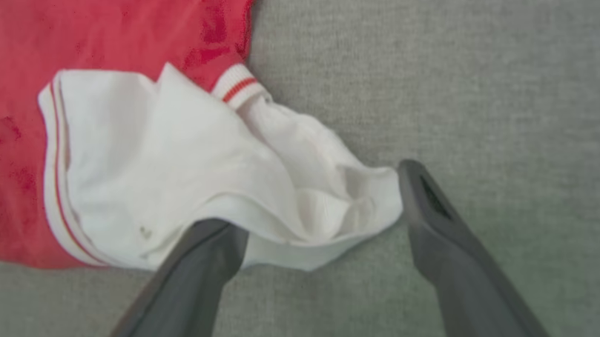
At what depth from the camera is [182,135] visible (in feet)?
0.40

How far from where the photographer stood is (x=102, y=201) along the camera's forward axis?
128 mm

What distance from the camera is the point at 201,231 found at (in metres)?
0.08

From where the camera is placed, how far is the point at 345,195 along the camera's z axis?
11.0 cm

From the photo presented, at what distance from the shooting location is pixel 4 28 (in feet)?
0.64

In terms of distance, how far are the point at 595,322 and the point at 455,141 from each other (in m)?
0.06

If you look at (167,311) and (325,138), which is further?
(325,138)

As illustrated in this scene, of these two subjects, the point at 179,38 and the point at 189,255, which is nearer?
the point at 189,255

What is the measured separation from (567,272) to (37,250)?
0.19 meters

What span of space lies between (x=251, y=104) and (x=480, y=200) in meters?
0.08

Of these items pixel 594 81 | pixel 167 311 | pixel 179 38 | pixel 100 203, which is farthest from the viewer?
pixel 179 38

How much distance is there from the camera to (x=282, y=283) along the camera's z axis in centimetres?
12.7

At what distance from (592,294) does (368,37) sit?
10.6 cm

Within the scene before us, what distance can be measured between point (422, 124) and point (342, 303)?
0.211ft

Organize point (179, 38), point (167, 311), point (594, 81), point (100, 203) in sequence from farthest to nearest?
point (179, 38), point (100, 203), point (594, 81), point (167, 311)

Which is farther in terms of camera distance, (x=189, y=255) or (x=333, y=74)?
(x=333, y=74)

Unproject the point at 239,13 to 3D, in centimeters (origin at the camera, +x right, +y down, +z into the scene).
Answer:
(-2.4, -6.2, 14.3)

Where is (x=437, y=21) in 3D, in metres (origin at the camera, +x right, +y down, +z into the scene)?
(0.047, -0.051, 0.120)

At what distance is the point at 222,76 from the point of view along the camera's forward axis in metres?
0.13

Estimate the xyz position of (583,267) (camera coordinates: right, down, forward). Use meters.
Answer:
(0.080, 0.028, 0.098)

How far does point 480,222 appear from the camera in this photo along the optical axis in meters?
0.11

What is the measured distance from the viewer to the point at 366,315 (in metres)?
0.12

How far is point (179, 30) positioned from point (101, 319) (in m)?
0.12
